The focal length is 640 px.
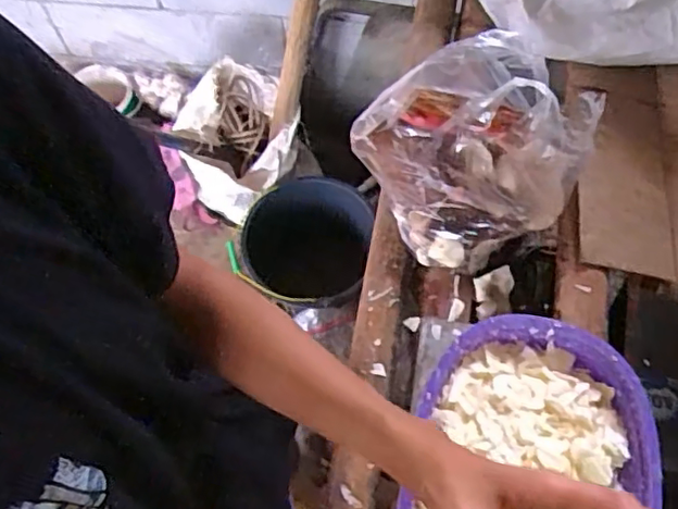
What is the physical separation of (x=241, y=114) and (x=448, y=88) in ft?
3.189

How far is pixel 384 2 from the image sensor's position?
1.443 m

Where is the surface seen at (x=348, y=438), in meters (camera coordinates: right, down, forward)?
(0.006, 0.123, 0.430)

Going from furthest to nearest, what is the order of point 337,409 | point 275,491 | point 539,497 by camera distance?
1. point 275,491
2. point 337,409
3. point 539,497

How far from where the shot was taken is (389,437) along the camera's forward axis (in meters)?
0.412

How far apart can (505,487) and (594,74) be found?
0.620 m

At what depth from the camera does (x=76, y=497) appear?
0.314m

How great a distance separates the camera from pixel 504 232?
0.692m

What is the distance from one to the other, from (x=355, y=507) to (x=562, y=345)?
0.252 metres

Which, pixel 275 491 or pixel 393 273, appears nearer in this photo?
pixel 275 491

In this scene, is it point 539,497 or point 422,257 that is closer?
point 539,497

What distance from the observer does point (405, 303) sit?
0.699 metres

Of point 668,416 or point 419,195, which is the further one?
point 668,416

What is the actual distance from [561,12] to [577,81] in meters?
0.087

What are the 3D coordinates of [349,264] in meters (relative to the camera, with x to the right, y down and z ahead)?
(0.025, 0.025, 1.538)

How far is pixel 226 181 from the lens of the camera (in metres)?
1.515

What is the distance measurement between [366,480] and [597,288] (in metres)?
0.327

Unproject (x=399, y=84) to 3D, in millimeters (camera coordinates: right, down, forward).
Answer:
(62, -175, 659)

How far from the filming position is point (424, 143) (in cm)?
68.3

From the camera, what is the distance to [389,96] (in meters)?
0.674

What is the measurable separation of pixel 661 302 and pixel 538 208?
685 millimetres

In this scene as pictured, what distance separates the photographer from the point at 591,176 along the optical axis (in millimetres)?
768

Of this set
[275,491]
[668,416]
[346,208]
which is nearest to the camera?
[275,491]
